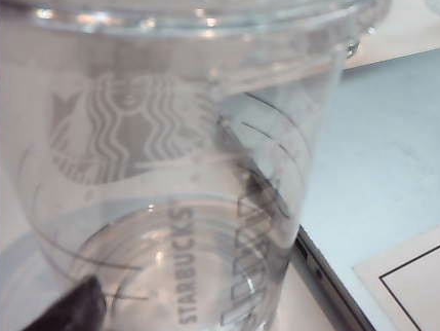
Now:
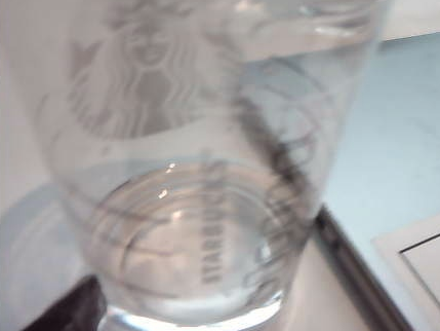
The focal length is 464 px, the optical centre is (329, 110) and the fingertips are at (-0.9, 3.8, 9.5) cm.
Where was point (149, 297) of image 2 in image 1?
out of view
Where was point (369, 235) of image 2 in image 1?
[350, 263]
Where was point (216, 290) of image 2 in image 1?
[195, 330]
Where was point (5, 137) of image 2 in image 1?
out of view
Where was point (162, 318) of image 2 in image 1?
out of view
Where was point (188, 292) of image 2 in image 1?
out of view
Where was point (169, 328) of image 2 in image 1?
out of view
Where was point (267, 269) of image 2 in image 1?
[243, 306]
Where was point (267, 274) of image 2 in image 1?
[244, 311]
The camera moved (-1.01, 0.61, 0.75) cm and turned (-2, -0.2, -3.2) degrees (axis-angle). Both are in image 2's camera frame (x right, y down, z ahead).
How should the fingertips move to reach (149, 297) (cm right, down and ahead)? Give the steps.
In image 1: out of view, so can't triangulate
Depth by eye ≈ 11.6 cm
Right of the camera = (x − centre x) × depth ÷ focal length = (149 − 329) × 11.6 ÷ 464 = -4.5 cm
Down from the camera = (y − centre y) × depth ÷ focal length = (297 − 110) × 11.6 ÷ 464 = 4.7 cm
Offset = (right, down, depth) − fingertips = (-4.5, 4.7, 11.6) − (-0.9, 3.8, 9.5) = (-3.6, 0.9, 2.1) cm
Between the fingers? no
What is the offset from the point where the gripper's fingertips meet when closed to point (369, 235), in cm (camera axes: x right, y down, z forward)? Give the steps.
In image 1: (350, 263)
Lens distortion: small
Without the rotation = (350, 263) rotated by (2, 0.2, 3.2) degrees = (343, 246)
Shift in x = 343 − 369 = -26 px
Pixels from centre = 343 − 329 = 14 px
Depth = (focal length × move right − pixels from centre × move ahead) ÷ shift = (464 × (-1.01) − 14 × 0.75) ÷ (-26) = (-468.64 − 10.5) ÷ (-26) = -479.14 ÷ (-26) = 18.4 cm
Right of the camera = (x − centre x) × depth ÷ focal length = (369 − 329) × 18.4 ÷ 464 = 1.6 cm
Down from the camera = (y − centre y) × depth ÷ focal length = (235 − 110) × 18.4 ÷ 464 = 5.0 cm
Offset = (right, down, depth) − fingertips = (1.6, 5.0, 18.4) − (-0.9, 3.8, 9.5) = (2.5, 1.2, 8.9) cm
Between the fingers? no
